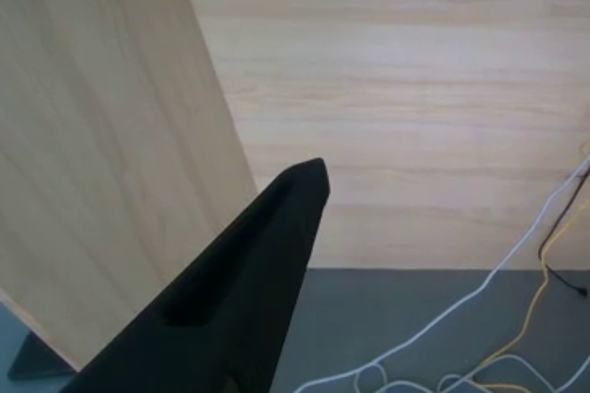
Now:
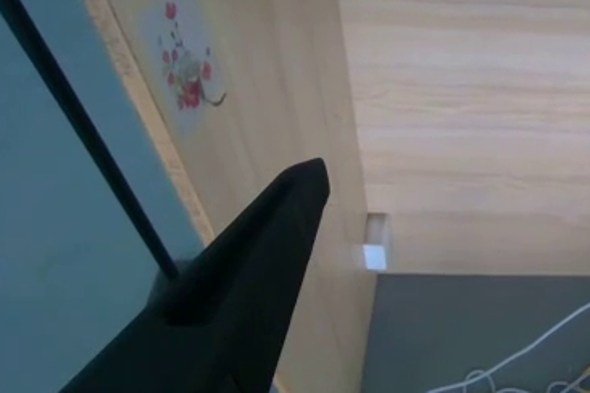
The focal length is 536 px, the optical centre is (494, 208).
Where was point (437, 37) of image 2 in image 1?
[291, 27]
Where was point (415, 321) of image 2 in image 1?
[317, 310]
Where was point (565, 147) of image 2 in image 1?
[444, 137]
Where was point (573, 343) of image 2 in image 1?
[471, 335]
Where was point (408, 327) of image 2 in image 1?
[310, 316]
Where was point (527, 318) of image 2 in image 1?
[430, 309]
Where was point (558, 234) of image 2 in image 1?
[458, 226]
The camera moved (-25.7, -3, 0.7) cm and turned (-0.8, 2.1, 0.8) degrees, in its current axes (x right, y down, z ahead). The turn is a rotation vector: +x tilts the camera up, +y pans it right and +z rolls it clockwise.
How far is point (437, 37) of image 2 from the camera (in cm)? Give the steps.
In image 1: (291, 27)
Lens distortion: small
With the camera's turn undone = (291, 27) rotated by (0.8, -2.1, -0.8) degrees = (265, 19)
Disparity in x = 265 - 437 = -172 px
Pixels from centre = 265 - 494 = -229 px
Depth = (focal length × move right - pixels from centre × move ahead) / disparity = (536 × (-25.7) - (-229) × 0.7) / (-172) = (-13775.2 - (-160.3)) / (-172) = -13614.9 / (-172) = 79.2 cm
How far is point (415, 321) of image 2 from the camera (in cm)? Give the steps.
In image 1: (317, 310)
Lens distortion: small
With the camera's turn undone = (317, 310) rotated by (0.8, -2.1, -0.8) degrees = (297, 306)
Disparity in x = 297 - 415 = -118 px
Pixels from centre = 297 - 494 = -197 px
Depth = (focal length × move right - pixels from centre × move ahead) / disparity = (536 × (-25.7) - (-197) × 0.7) / (-118) = (-13775.2 - (-137.9)) / (-118) = -13637.3 / (-118) = 115.6 cm
